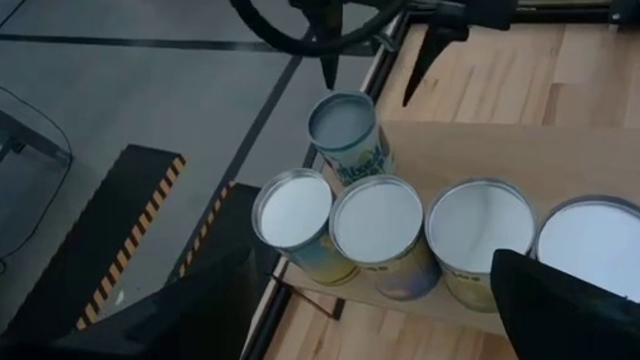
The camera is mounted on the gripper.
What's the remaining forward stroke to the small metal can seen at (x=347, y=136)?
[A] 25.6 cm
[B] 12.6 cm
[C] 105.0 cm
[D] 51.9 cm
A
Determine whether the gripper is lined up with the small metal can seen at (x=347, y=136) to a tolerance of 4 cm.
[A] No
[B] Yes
B
